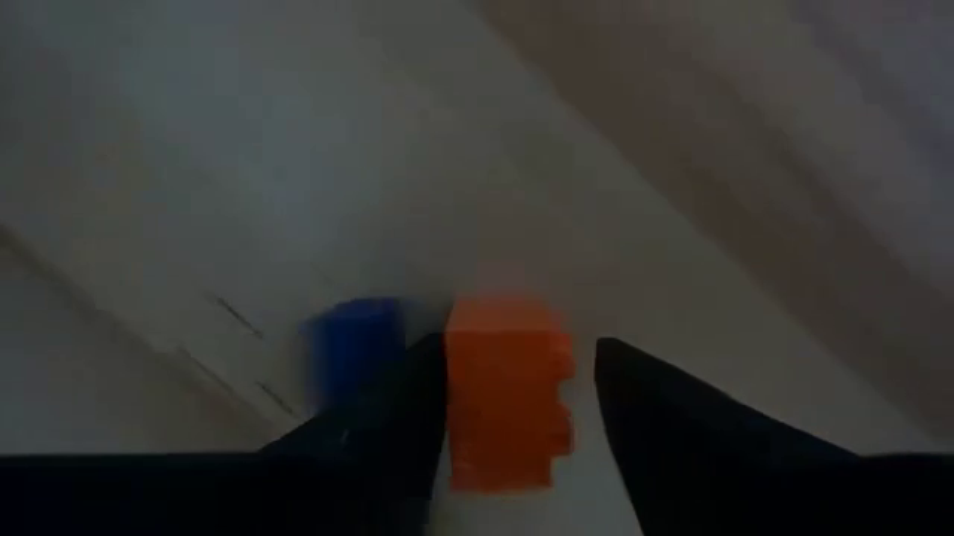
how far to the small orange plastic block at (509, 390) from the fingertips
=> About 2.6 cm from the small orange plastic block at (509, 390).
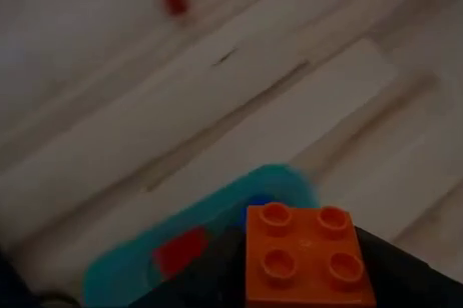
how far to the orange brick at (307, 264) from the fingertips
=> About 2.8 cm from the orange brick at (307, 264).
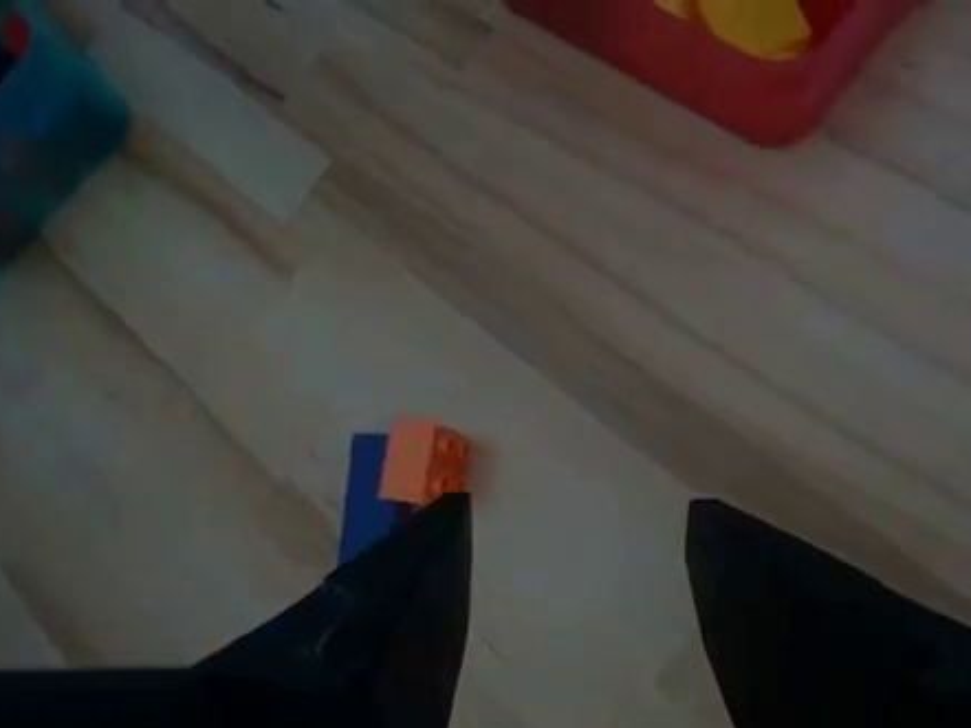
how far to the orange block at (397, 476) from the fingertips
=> About 17.5 cm from the orange block at (397, 476).
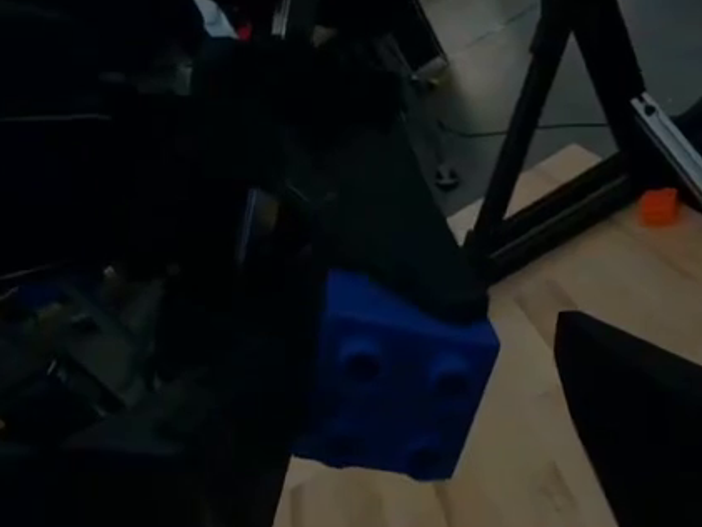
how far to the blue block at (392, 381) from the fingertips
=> About 1.9 cm from the blue block at (392, 381).
